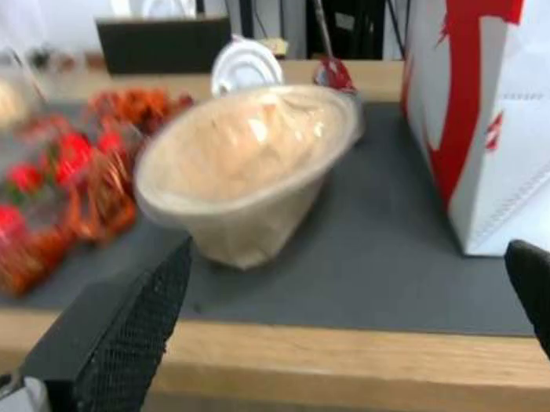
Input: Which one is closer up, the round lidded tan bowl @ 242,163 or pixel 149,125?
Output: the round lidded tan bowl @ 242,163
Input: the depth at pixel 129,289?
Output: approx. 9.2 cm
Input: Which one is more in the foreground, pixel 9,75 or pixel 467,281?
Output: pixel 467,281
Input: Which is at less depth: pixel 103,156 or pixel 333,146?
Output: pixel 333,146
Input: Estimate the distance that separates the round lidded tan bowl @ 242,163 and pixel 9,75.
Output: approx. 42.2 cm
Input: How far back from the lens is pixel 287,294?
Output: approx. 27.2 cm
